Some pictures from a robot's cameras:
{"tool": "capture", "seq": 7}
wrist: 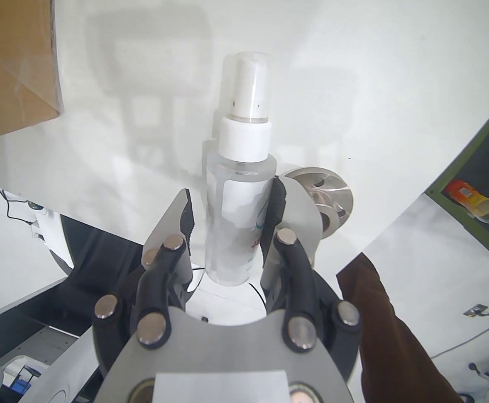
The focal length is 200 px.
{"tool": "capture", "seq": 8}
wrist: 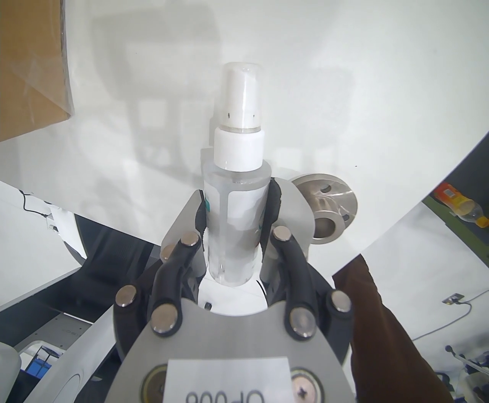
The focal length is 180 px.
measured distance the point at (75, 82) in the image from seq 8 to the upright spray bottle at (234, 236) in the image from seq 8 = 142 mm
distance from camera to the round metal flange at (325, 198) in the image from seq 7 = 129 mm
